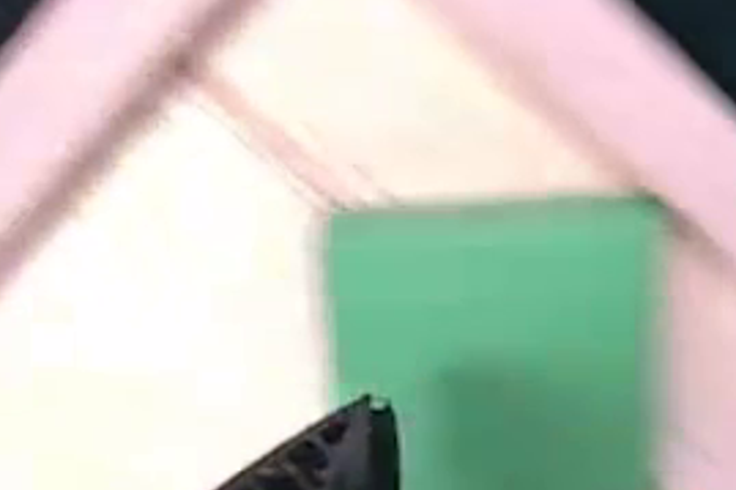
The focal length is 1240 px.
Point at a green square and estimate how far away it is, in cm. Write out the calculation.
Pixel: (496, 357)
Opposite edges: (330, 352), (655, 358)
Size in the image = sqrt((655 - 330)^2 + (358 - 352)^2) = 325 px
Physical size: about 3.6 cm
Depth = focal length * physical size / size in the image = 1240 * 3.6 / 325 = 13.7 cm
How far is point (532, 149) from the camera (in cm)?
13.2
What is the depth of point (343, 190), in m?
0.134
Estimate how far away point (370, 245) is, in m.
0.132
